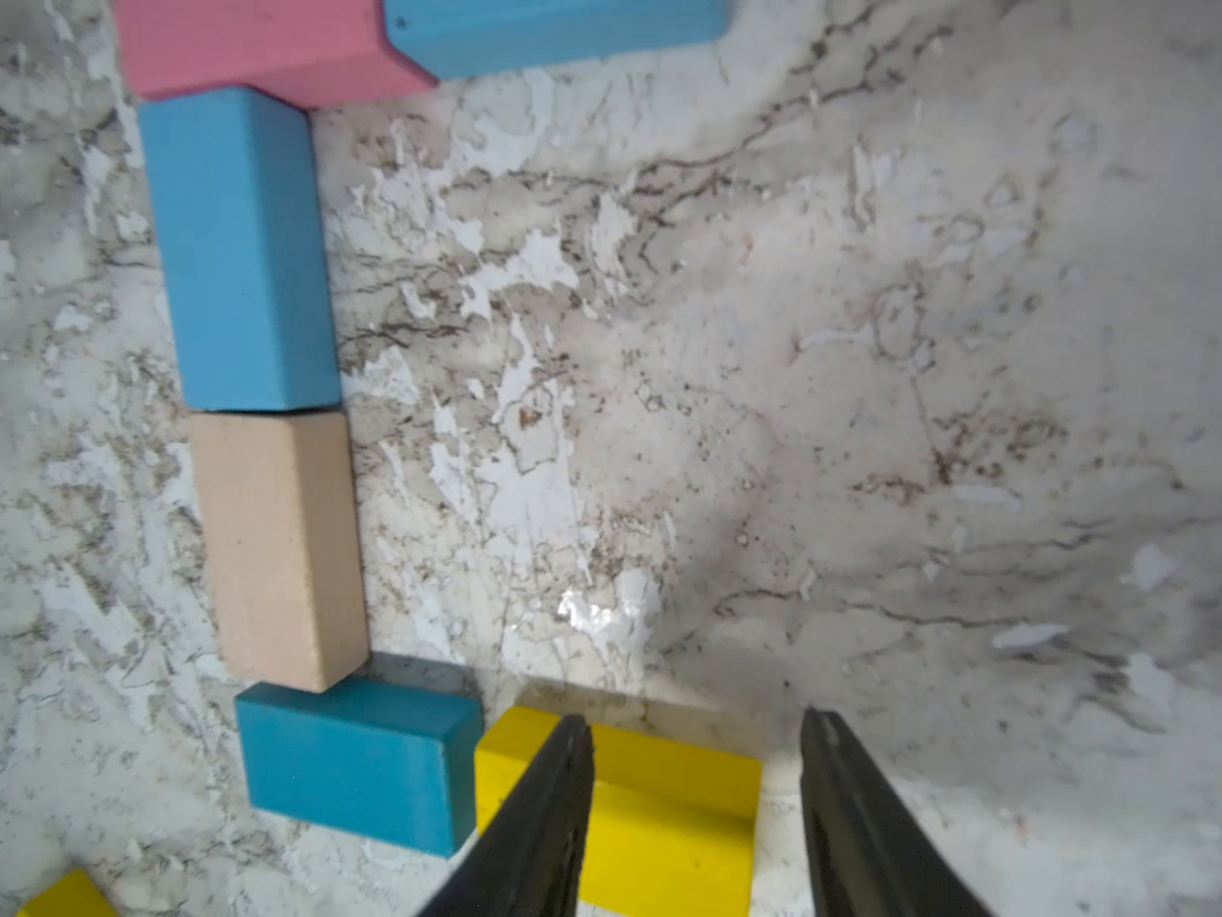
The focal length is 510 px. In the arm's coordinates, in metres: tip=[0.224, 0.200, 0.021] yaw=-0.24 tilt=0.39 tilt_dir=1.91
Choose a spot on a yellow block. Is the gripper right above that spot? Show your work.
Yellow block: at (664, 826)
Where the gripper would land: (705, 696)
Error right in the image ≈ -0.004 m
Error up in the image ≈ -0.016 m
Image right, in the arm's axes = (cos(yaw), sin(yaw)) = (cos(-0.24), sin(-0.24)) = (0.971, -0.238)
Image up, in the arm's axes = (-sin(yaw), cos(yaw)) = (0.238, 0.971)
Move = error right × image right + error up × image up = -0.004 × (0.971, -0.238) + (-0.016) × (0.238, 0.971) = (-0.008, -0.015) m
Goal = tip + move = (0.224, 0.200) + (-0.008, -0.015) = (0.216, 0.185) m
Distance to move = √((-0.008)² + (-0.015)²) = 0.017 m
Lined up (within 0.02 m)? 0.017 < 0.02, so yes
